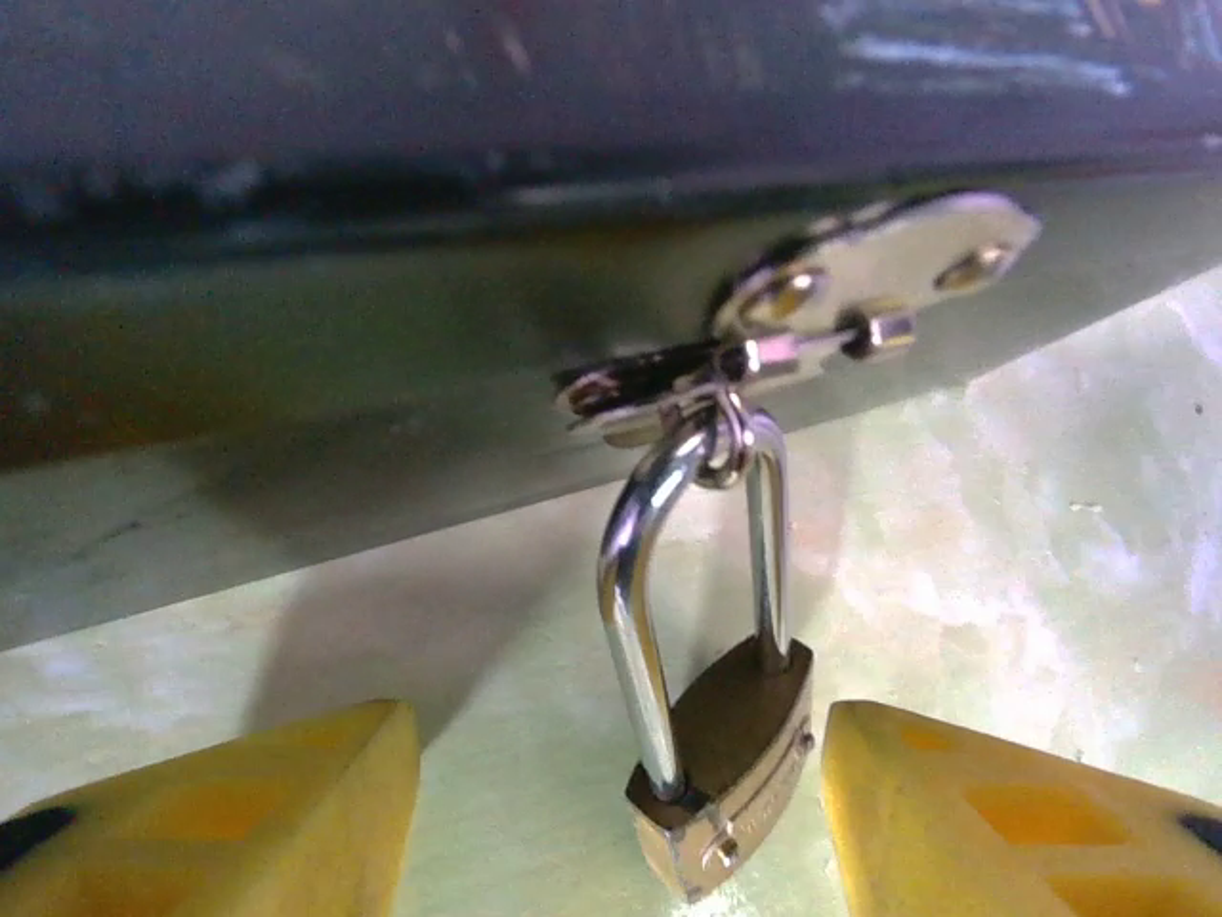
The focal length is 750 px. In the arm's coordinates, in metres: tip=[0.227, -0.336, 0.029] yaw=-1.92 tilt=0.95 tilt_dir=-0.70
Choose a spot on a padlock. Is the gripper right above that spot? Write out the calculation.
Padlock: at (722, 753)
Where the gripper would land: (572, 697)
Gap right in the image ~ 0.009 m
Gap up in the image ~ -0.007 m
Image right, in the arm's axes = (cos(yaw), sin(yaw)) = (cos(-1.92), sin(-1.92)) = (-0.342, -0.940)
Image up, in the arm's axes = (-sin(yaw), cos(yaw)) = (0.940, -0.342)
Move = gap right * image right + gap up * image up = 0.009 * (-0.342, -0.940) + (-0.007) * (0.940, -0.342) = (-0.010, -0.006) m
Target = tip + move = (0.227, -0.336) + (-0.010, -0.006) = (0.217, -0.342) m
Length of the move = sqrt((-0.010)**2 + (-0.006)**2) = 0.012 m
Lined up (within 0.02 m)? 0.012 < 0.02, so yes
